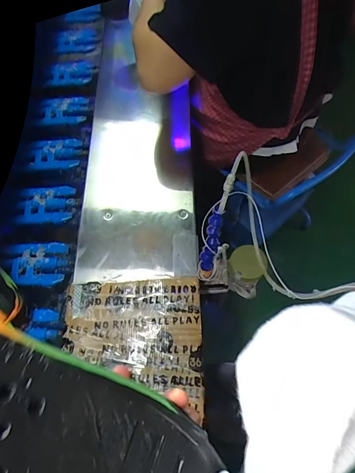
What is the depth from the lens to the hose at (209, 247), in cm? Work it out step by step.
Opposite edges: (218, 208), (203, 275)
Actual span across the view ~ 12.1 cm
Span in the image = sqrt((218 - 203)**2 + (275 - 208)**2) = 69 px
Focal length ~ 320 px
Distance = focal length * actual span / span in the image = 320 * 12.1 / 69 = 56.1 cm
